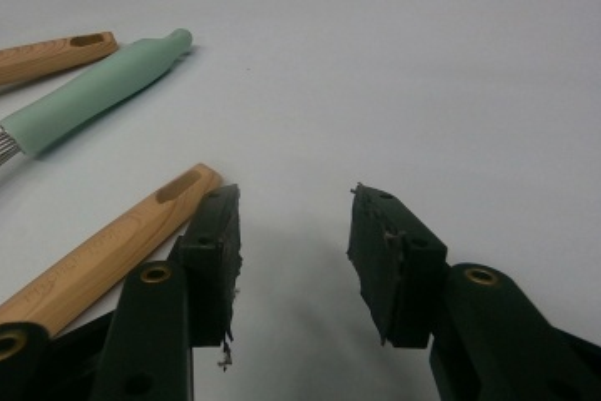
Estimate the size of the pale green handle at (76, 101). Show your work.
Physical span ~ 12.3 cm
Edges: (16, 138), (189, 34)
Span in the image = sqrt((189 - 16)**2 + (138 - 34)**2) = 202 px
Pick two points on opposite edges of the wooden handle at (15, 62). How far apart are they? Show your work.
Physical span ~ 2.0 cm
Edges: (13, 49), (19, 80)
Span in the image = sqrt((19 - 13)**2 + (80 - 49)**2) = 32 px
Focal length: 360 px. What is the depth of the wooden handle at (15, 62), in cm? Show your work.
Depth = focal length * physical span / span in the image = 360 * 2.0 / 32 = 22.5 cm
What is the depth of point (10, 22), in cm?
32.3
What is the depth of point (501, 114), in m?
0.179
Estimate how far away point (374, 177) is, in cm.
16.6
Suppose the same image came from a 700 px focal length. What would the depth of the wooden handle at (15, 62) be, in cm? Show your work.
Depth = focal length * physical span / span in the image = 700 * 2.0 / 32 = 43.8 cm
